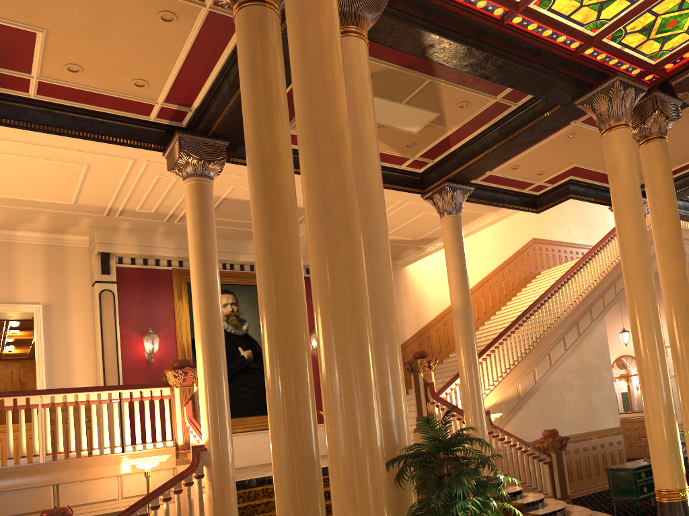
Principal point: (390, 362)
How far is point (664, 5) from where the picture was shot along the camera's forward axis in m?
6.32

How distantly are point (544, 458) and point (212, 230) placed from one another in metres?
6.69

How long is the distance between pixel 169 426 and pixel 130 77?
432 centimetres

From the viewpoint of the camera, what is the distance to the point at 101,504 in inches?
291

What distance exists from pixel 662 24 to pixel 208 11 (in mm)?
4956

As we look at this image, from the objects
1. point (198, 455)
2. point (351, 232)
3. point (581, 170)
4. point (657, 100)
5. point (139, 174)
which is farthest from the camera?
point (581, 170)

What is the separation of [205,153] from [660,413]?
6382mm

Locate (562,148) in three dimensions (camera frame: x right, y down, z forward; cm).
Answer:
(277, -351, 963)

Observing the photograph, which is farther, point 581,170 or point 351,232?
point 581,170

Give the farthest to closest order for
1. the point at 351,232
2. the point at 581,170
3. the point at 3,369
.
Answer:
the point at 3,369 > the point at 581,170 > the point at 351,232

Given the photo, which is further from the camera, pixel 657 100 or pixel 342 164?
pixel 657 100

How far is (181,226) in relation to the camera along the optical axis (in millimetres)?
11323

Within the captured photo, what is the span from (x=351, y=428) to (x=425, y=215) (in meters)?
9.61

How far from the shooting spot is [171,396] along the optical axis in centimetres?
820

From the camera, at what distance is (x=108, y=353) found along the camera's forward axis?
10.9 m

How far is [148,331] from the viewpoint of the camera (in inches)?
451

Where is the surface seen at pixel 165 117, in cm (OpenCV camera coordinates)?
(-286, -307, 734)

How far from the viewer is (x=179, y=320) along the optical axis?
11.8 meters

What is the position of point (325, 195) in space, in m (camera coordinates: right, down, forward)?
(-0.41, -1.02, 3.57)

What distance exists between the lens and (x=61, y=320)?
35.5ft

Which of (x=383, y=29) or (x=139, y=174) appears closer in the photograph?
(x=383, y=29)

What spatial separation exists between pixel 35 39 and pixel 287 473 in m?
5.11

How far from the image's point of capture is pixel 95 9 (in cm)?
544
